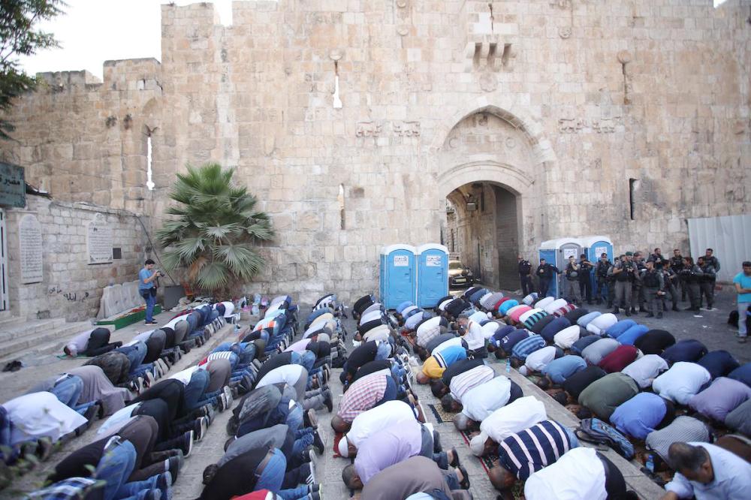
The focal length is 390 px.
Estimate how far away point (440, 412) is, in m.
5.242
